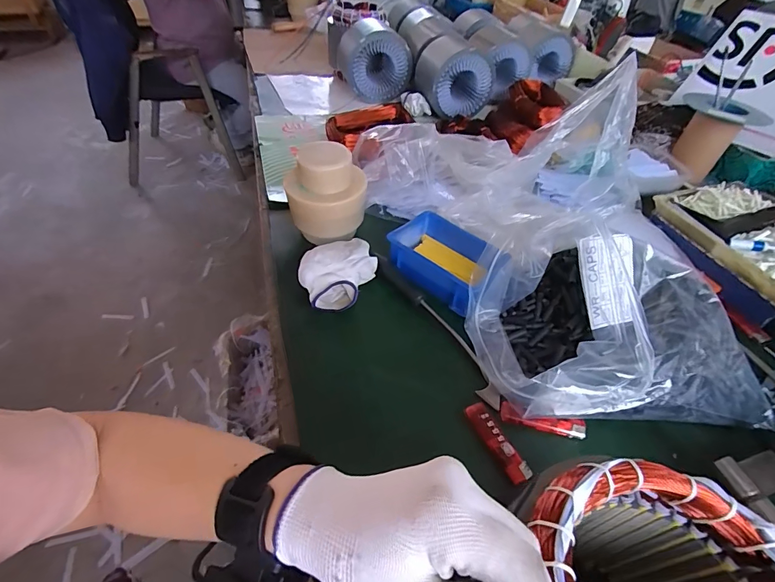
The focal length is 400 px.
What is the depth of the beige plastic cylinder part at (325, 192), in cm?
57.1
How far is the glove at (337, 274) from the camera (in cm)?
52.0
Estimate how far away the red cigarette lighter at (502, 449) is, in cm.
39.3
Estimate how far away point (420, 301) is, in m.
0.48
